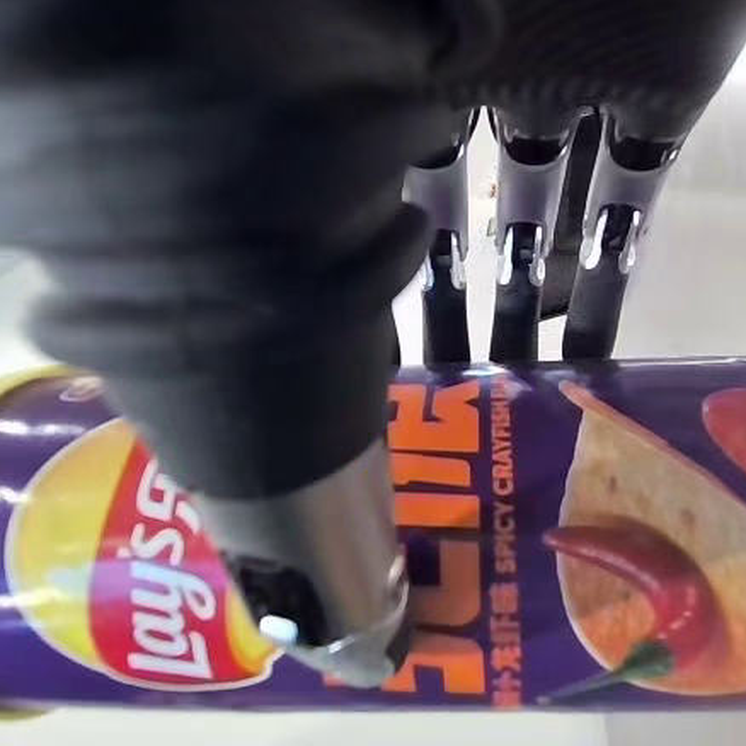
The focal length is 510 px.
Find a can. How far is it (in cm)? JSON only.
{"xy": [694, 533], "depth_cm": 7.9}
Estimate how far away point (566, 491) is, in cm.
8.3
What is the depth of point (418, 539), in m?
0.082
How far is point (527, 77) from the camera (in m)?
0.065
